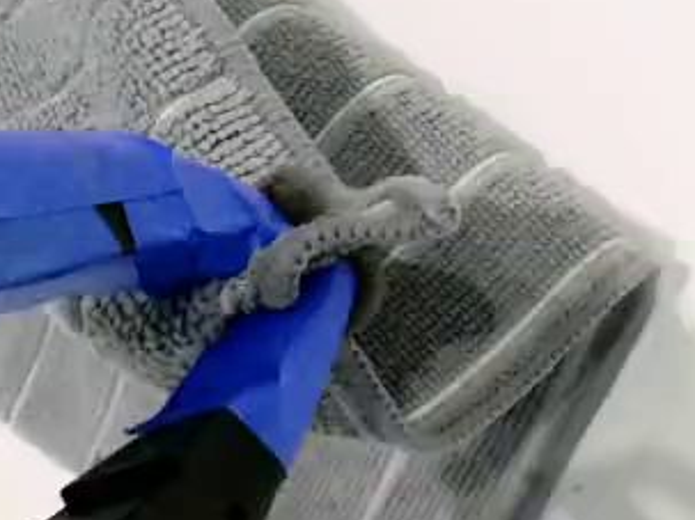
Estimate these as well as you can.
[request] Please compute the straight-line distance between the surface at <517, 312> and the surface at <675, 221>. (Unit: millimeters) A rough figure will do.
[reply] 34 mm
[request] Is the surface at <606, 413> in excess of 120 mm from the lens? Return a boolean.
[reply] True
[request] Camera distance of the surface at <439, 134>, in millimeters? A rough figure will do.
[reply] 185 mm
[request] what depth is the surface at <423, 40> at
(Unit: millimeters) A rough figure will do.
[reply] 191 mm
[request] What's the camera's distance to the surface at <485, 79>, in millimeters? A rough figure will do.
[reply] 188 mm
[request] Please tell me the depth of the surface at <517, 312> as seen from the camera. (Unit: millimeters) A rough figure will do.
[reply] 174 mm
